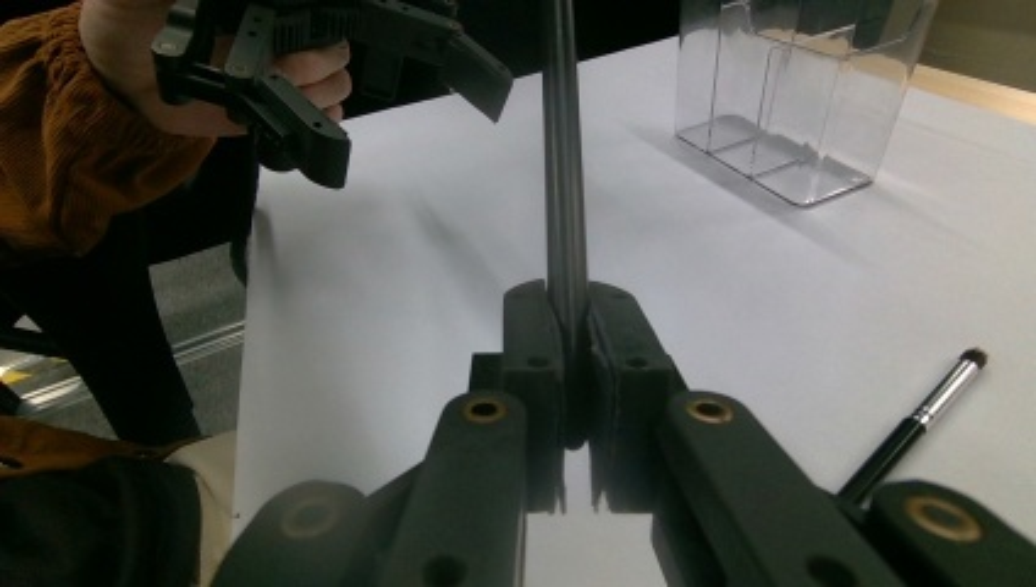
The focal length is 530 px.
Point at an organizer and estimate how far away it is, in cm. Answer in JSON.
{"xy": [797, 67], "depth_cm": 26.9}
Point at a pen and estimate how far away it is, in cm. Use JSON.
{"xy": [915, 424], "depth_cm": 18.9}
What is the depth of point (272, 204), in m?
0.402
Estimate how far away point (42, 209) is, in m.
0.269
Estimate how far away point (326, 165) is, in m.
0.180
